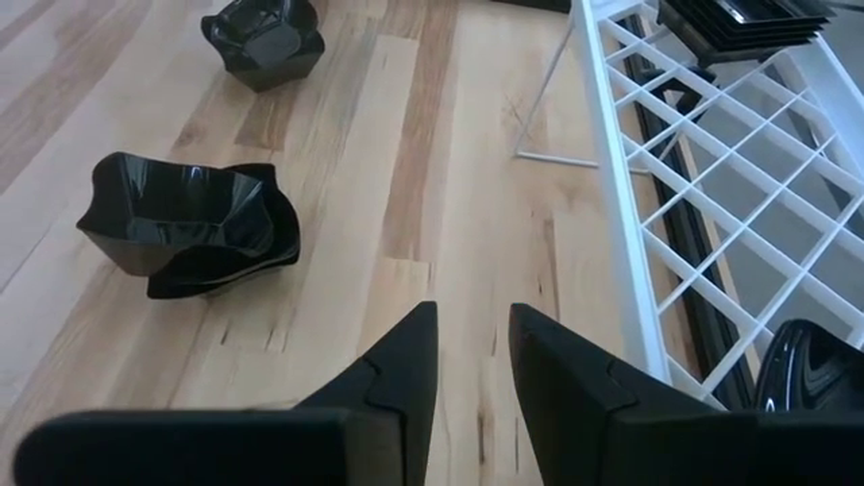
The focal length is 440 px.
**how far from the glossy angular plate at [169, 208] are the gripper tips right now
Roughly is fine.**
22 centimetres

